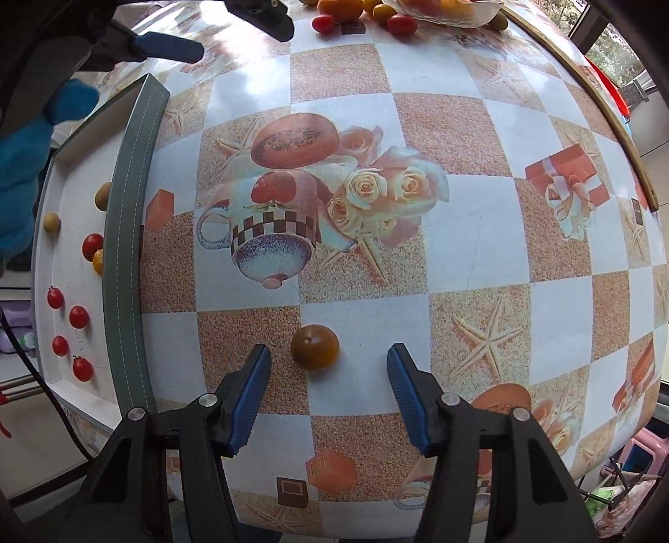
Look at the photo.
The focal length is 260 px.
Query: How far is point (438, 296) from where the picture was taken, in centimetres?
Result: 12.2
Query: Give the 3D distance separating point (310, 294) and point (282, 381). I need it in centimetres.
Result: 5.0
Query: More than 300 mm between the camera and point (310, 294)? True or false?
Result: False.
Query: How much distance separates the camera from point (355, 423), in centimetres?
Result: 12.5
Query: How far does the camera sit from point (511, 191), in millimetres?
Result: 115
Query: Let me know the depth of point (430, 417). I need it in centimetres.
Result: 6.8
